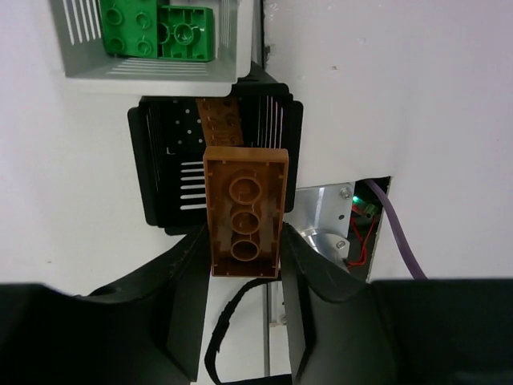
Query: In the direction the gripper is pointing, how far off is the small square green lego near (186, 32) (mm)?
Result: Counting only the direction the gripper points, the small square green lego near (186, 32) is ahead of the jaw tips by 132 millimeters.
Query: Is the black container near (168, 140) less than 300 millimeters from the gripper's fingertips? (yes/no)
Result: Yes.
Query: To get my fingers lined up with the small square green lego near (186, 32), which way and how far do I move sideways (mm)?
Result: The left/right gap between the gripper fingers and the small square green lego near (186, 32) measures 41 millimeters to the left.
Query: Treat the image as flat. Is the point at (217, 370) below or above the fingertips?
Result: In the image, the point at (217, 370) is below the fingertips.
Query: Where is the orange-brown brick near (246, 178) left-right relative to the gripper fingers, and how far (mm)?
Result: In the left-right direction, the orange-brown brick near (246, 178) is displaced from the claw by 2 millimeters to the right.
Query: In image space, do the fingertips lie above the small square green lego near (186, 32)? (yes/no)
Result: No.
